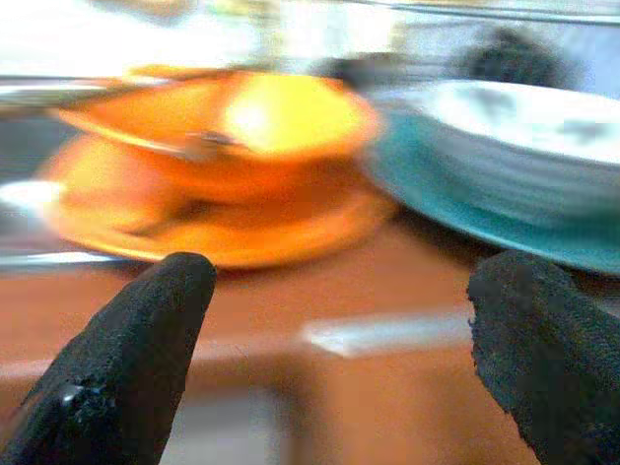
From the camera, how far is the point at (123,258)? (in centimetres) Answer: Approximately 22.0 centimetres
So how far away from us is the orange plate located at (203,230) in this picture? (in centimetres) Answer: Approximately 23.1 centimetres
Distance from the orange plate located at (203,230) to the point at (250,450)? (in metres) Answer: Approximately 0.147 metres
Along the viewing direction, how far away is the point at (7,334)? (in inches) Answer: Approximately 7.0 inches
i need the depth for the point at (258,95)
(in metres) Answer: Approximately 0.331 metres
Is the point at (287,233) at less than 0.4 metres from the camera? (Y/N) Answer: Y
